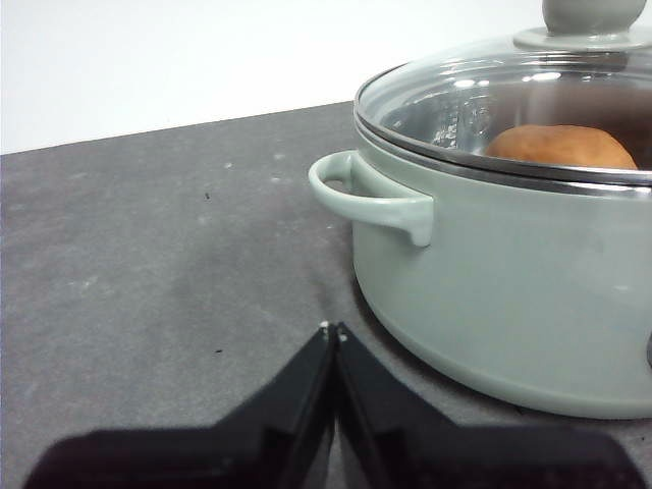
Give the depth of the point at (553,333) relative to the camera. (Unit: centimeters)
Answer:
It's about 19.4cm away.
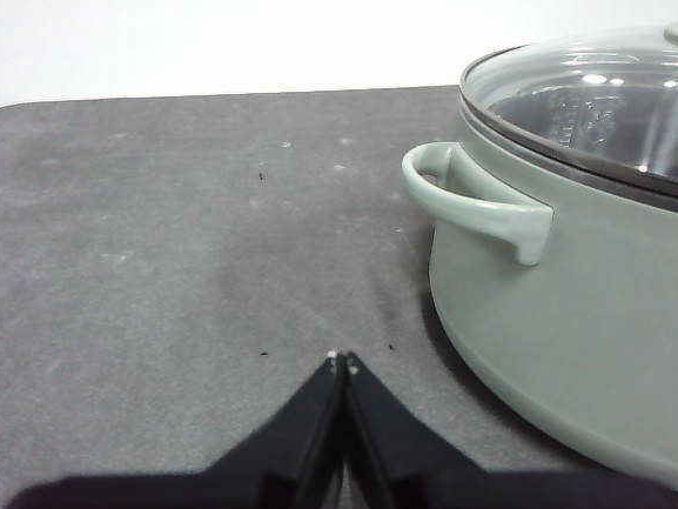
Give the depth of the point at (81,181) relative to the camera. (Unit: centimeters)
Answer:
It's about 50.3cm away.
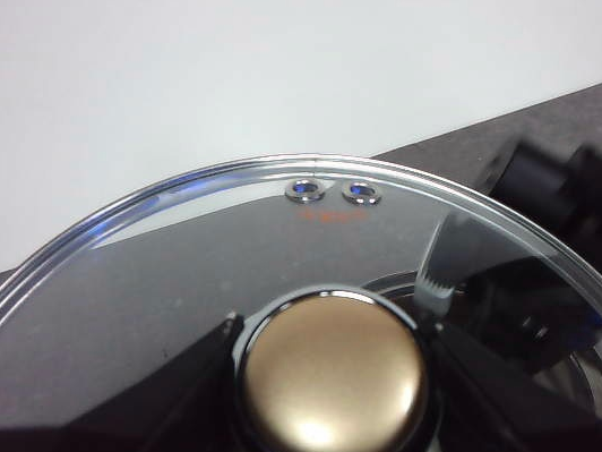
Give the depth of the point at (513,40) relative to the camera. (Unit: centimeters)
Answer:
It's about 89.9cm away.
